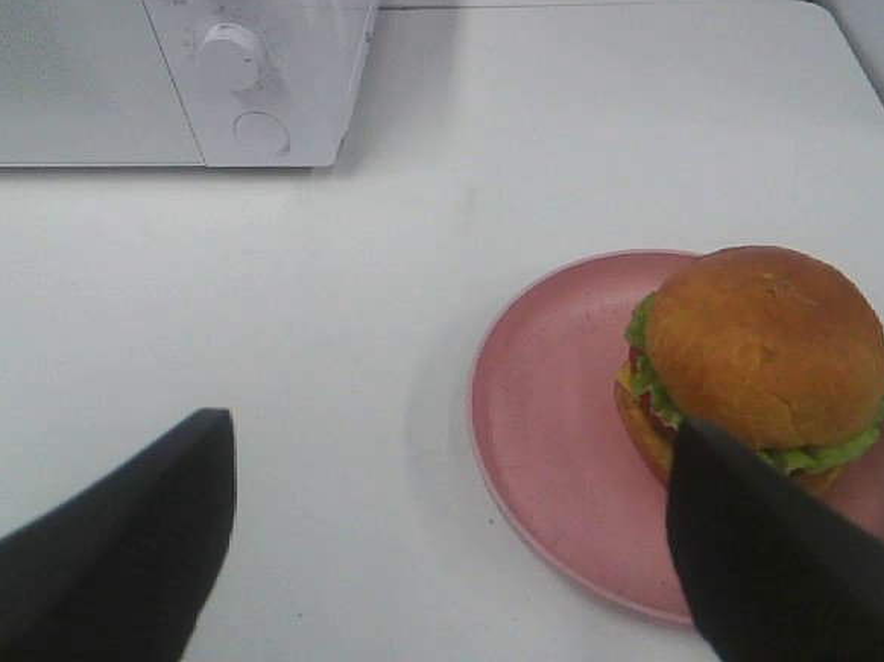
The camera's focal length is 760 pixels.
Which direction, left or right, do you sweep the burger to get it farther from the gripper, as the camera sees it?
right

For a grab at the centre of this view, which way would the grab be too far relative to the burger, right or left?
left

